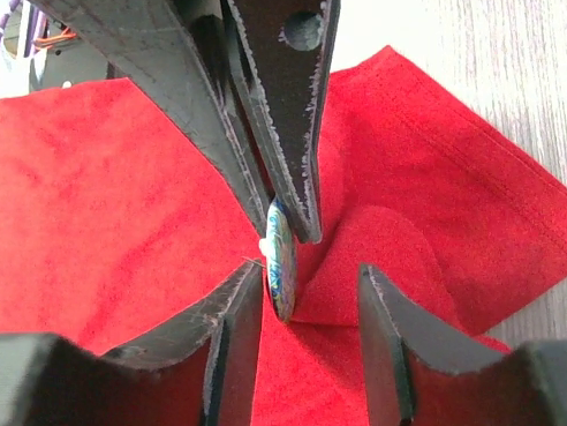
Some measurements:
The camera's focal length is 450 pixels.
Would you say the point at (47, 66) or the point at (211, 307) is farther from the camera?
The point at (47, 66)
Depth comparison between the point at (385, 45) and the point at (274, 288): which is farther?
The point at (385, 45)
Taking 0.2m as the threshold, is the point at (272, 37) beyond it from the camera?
No
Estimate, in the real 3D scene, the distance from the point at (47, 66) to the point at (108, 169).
0.125m
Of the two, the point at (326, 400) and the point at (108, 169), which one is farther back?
The point at (108, 169)
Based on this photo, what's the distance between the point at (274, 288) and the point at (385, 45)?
0.237m
